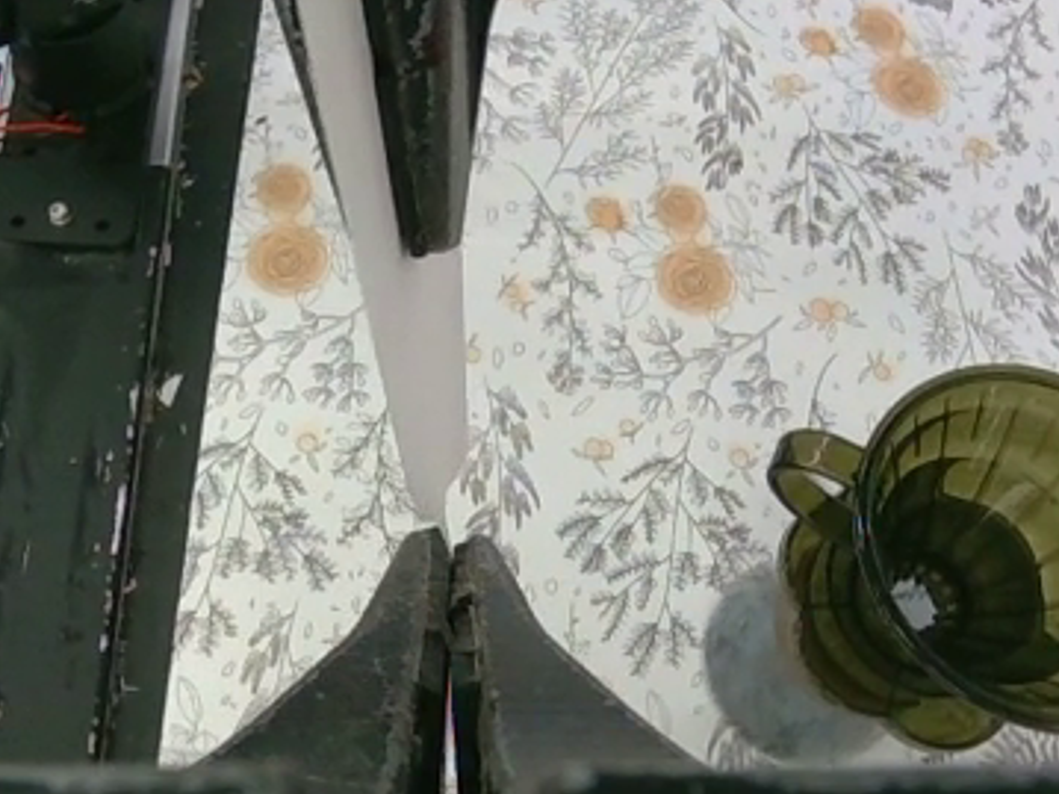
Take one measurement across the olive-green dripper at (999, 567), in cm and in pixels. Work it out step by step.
Physical size ≈ 10.0 cm
Opposite edges: (976, 367), (1018, 722)
Size in pixels = sqrt((1018 - 976)^2 + (722 - 367)^2) = 357 px
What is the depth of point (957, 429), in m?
0.348
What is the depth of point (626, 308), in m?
0.570
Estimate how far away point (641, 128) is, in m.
0.611
